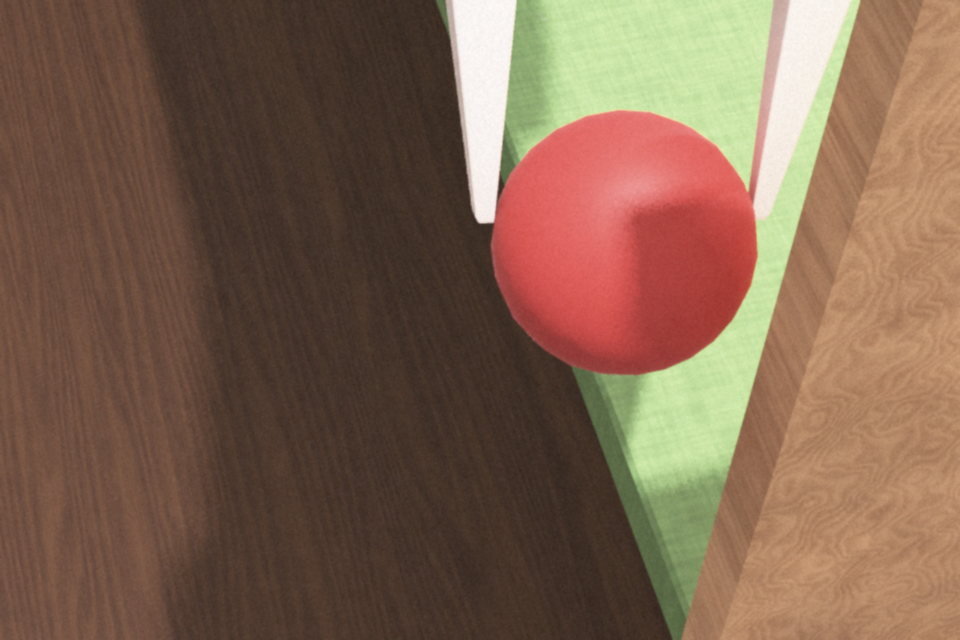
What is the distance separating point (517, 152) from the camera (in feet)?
2.51

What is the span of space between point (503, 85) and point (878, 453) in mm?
137

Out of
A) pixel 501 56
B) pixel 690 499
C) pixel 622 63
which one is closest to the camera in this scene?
pixel 501 56

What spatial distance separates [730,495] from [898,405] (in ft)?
0.23

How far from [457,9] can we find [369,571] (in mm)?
1218

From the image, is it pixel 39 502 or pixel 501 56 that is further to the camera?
pixel 39 502

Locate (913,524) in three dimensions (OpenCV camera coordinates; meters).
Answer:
(0.123, 0.058, 0.555)

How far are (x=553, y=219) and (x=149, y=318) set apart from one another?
1.34 metres

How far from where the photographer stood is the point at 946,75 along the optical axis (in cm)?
37.9

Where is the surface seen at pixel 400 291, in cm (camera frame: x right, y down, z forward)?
(-7.4, -2.6, 182.1)

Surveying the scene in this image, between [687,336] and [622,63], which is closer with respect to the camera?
[687,336]

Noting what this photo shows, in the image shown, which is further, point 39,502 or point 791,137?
point 39,502

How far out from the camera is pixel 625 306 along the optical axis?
492 mm

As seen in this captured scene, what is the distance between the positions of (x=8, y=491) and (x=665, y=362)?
1272 mm

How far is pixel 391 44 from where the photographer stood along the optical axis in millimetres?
1992

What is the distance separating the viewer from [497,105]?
0.49 meters

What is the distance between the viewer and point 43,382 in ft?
5.75

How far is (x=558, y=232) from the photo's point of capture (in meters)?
0.49

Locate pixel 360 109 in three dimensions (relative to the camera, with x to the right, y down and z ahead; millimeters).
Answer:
(-119, -209, 1942)

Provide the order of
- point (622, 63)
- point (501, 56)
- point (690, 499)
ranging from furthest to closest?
point (622, 63) → point (690, 499) → point (501, 56)

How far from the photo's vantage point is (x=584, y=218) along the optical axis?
488 mm

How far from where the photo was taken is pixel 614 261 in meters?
0.49

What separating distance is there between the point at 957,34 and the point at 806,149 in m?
0.41
